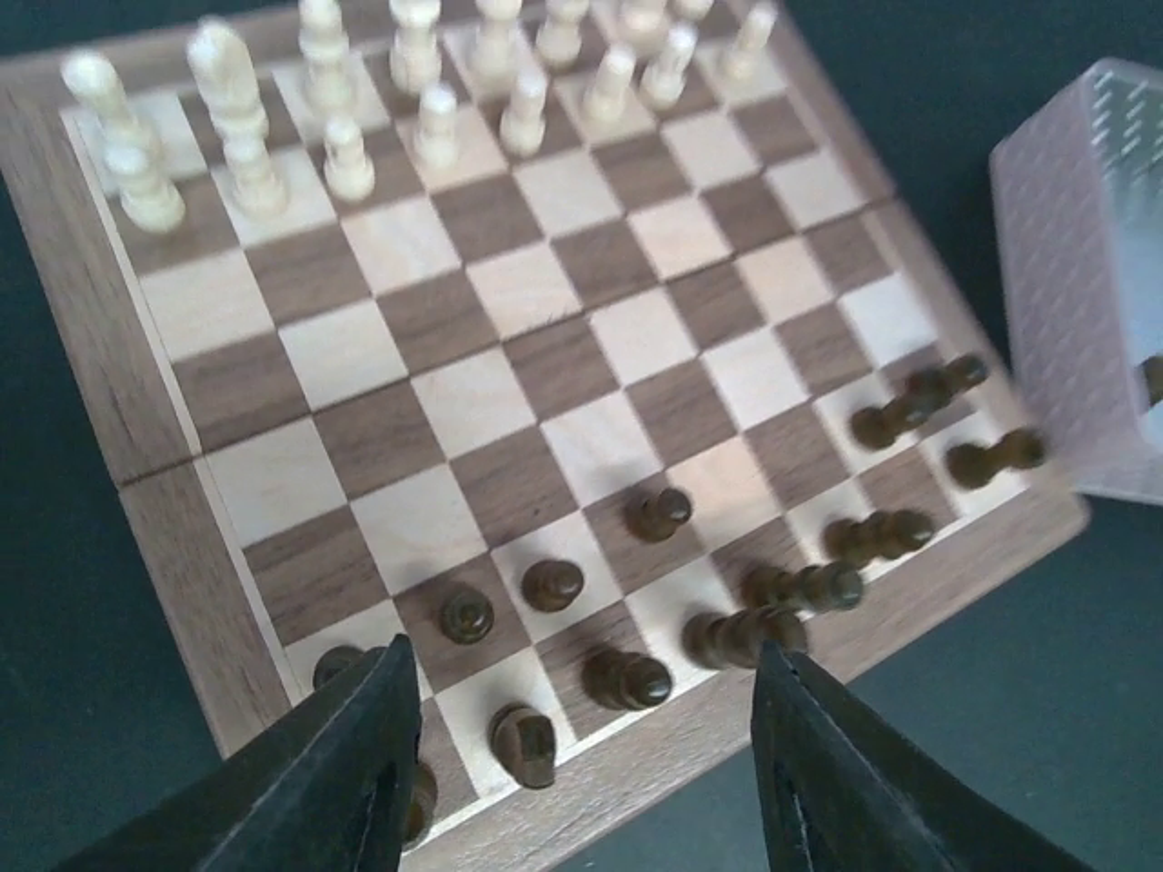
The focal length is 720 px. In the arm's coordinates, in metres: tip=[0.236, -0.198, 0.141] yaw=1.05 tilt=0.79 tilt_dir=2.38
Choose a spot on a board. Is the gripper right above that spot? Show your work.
Board: pixel (386, 400)
Going straight down, the gripper lands at: (498, 677)
Error right in the image ≈ -0.037 m
Error up in the image ≈ 0.079 m
Image right, in the arm's axes = (cos(yaw), sin(yaw)) = (cos(1.05), sin(1.05)) = (0.498, 0.867)
Image up, in the arm's axes = (-sin(yaw), cos(yaw)) = (-0.867, 0.498)
Move = error right × image right + error up × image up = -0.037 × (0.498, 0.867) + 0.079 × (-0.867, 0.498) = (-0.087, 0.007) m
New position = tip + move = (0.236, -0.198) + (-0.087, 0.007) = (0.149, -0.191) m
Length of the move = √((-0.087)² + 0.007²) = 0.087 m
Lined up (within 0.02 m)? 0.087 ≥ 0.02, so no
